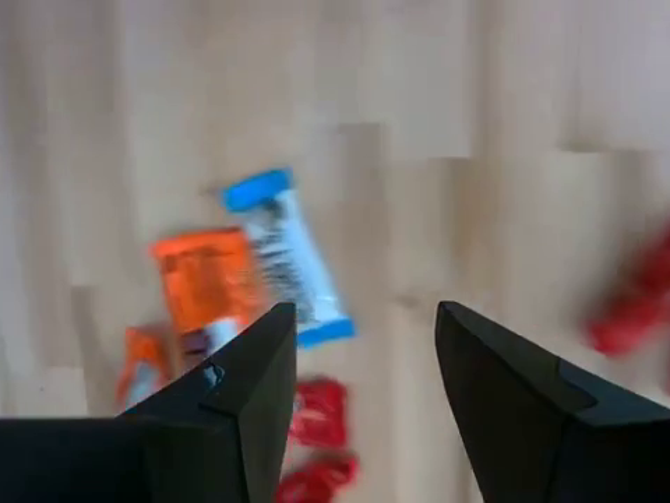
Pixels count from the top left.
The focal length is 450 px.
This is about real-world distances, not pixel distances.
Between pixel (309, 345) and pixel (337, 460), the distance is 3 inches.
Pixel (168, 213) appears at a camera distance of 9 inches.
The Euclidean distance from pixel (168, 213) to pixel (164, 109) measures 2 inches.
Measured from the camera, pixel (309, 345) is 9 inches away.
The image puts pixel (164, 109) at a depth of 9 inches.
